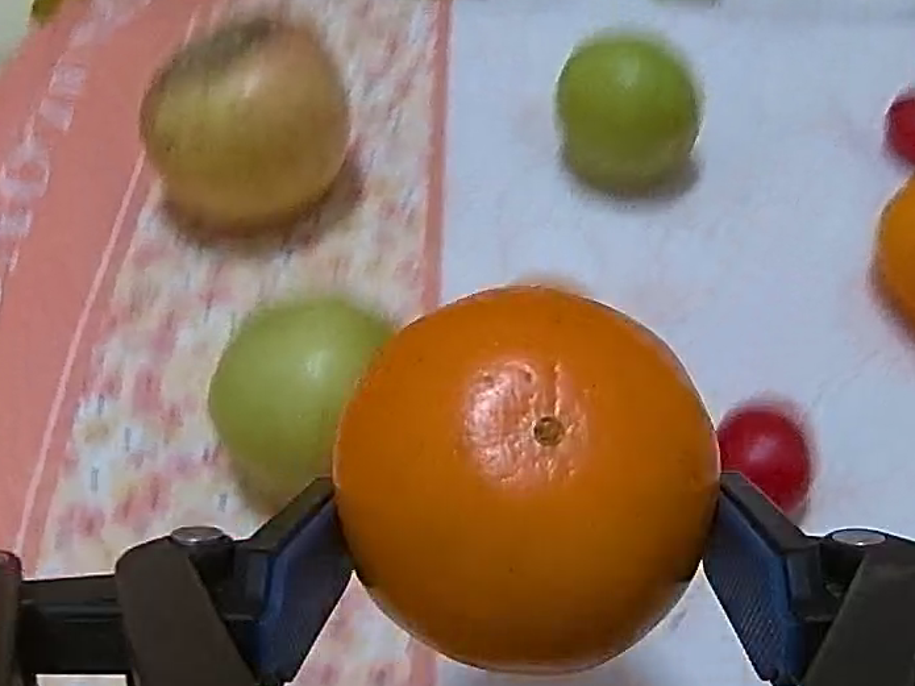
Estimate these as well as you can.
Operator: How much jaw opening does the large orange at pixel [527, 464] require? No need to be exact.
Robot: Around 53 millimetres
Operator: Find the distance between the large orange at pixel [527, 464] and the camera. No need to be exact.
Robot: Around 122 millimetres
